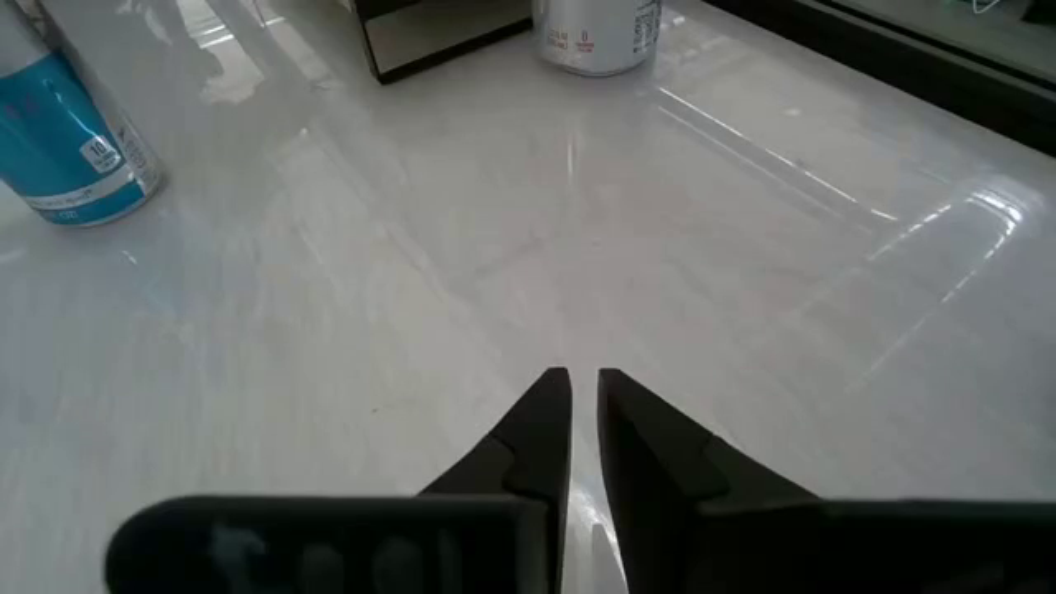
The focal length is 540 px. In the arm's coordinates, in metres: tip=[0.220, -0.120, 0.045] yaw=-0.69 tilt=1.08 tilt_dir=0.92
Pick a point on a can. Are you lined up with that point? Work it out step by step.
Can: at (596, 33)
Spot straight below the gripper: (589, 474)
Offset right in the image ≈ 0.017 m
Offset up in the image ≈ 0.214 m
Image right, in the arm's axes = (cos(yaw), sin(yaw)) = (cos(-0.69), sin(-0.69)) = (0.771, -0.637)
Image up, in the arm's axes = (-sin(yaw), cos(yaw)) = (0.637, 0.771)
Move = offset right × image right + offset up × image up = 0.017 × (0.771, -0.637) + 0.214 × (0.637, 0.771) = (0.149, 0.154) m
Goal = tip + move = (0.220, -0.120) + (0.149, 0.154) = (0.369, 0.034) m
Distance to move = √(0.149² + 0.154²) = 0.214 m
Lined up (within 0.02 m)? 0.214 ≥ 0.02, so no
